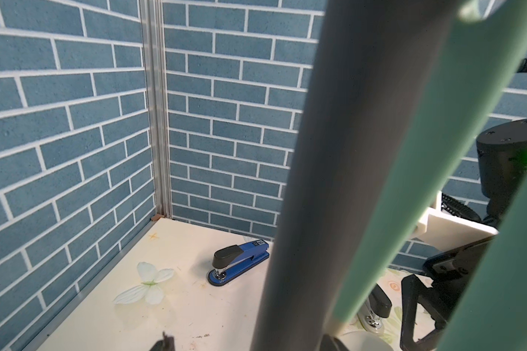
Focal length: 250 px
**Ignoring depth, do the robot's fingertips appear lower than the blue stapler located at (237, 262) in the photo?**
yes

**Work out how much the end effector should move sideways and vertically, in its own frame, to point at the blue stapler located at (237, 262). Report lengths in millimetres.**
left by 18 millimetres and down by 260 millimetres

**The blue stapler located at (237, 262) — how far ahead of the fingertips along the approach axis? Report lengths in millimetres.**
approximately 352 millimetres

